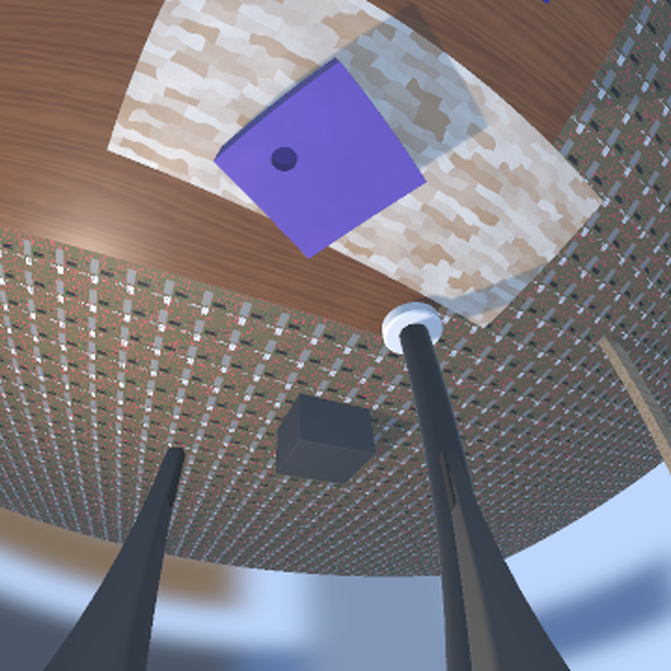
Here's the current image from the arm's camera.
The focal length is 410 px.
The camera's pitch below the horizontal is 47 deg.
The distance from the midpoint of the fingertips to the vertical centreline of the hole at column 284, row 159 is 0.9 in.
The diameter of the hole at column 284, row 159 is 1.0 in.
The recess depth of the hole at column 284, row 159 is 0.9 in.
